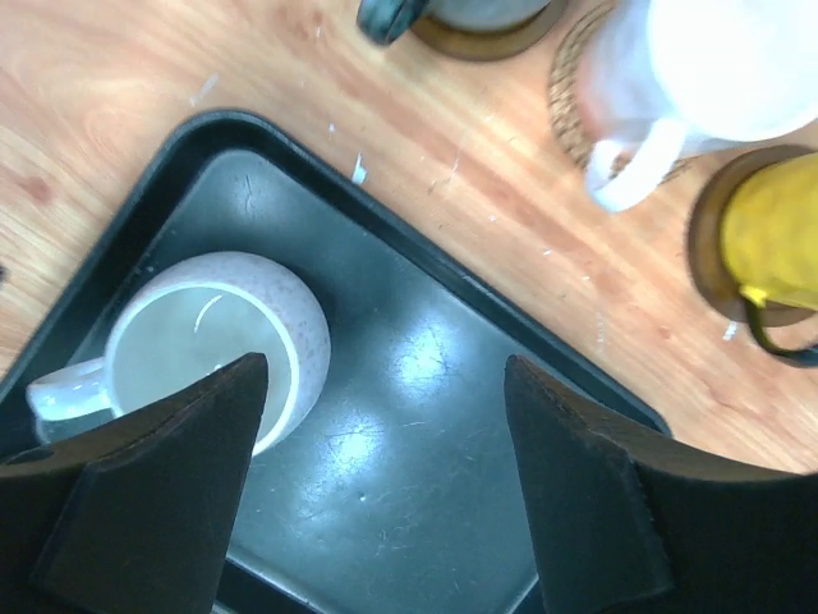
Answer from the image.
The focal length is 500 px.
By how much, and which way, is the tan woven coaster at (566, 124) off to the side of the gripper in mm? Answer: right by 99 millimetres
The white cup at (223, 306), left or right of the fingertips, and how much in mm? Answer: left by 95 millimetres
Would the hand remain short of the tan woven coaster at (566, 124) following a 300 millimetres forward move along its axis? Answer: no
